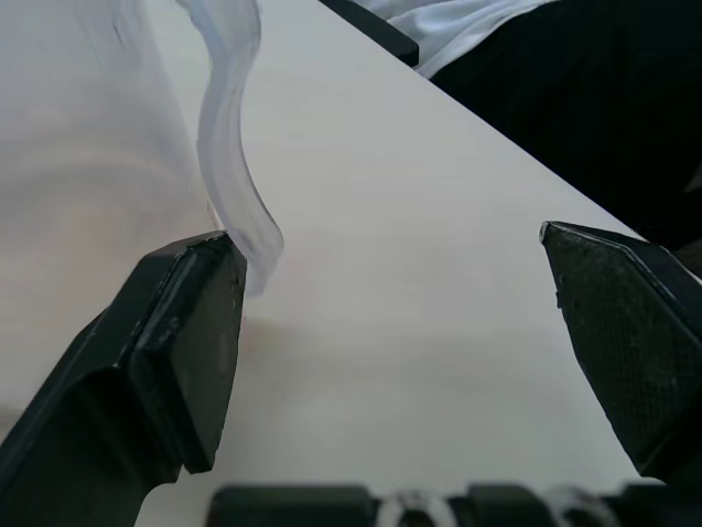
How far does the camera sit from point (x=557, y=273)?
9.2 cm.
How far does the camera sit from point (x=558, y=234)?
9.2 cm.
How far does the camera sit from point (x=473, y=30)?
46.7 cm.
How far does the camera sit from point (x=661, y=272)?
6.5 cm.
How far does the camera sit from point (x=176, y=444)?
6.4 cm.
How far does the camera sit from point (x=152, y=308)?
6.0 cm.
